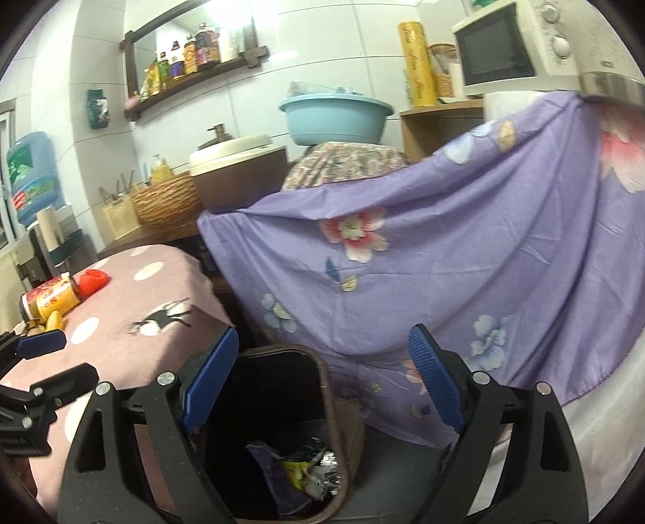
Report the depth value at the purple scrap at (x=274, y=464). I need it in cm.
33.8 cm
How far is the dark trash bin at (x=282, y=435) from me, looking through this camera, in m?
0.494 m
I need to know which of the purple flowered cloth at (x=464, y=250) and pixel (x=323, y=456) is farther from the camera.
Pixel (x=323, y=456)
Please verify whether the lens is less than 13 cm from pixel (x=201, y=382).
Yes
